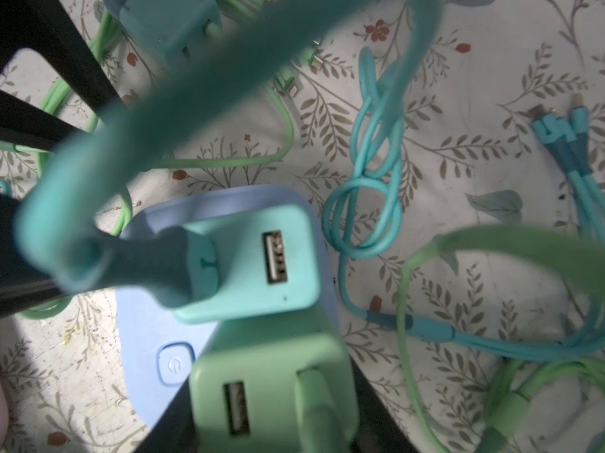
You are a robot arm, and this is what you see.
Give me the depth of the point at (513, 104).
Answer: Around 0.158 meters.
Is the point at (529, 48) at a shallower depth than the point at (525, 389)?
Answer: No.
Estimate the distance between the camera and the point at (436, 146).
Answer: I'd say 0.153 meters.
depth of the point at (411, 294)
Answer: Roughly 0.148 meters from the viewpoint.
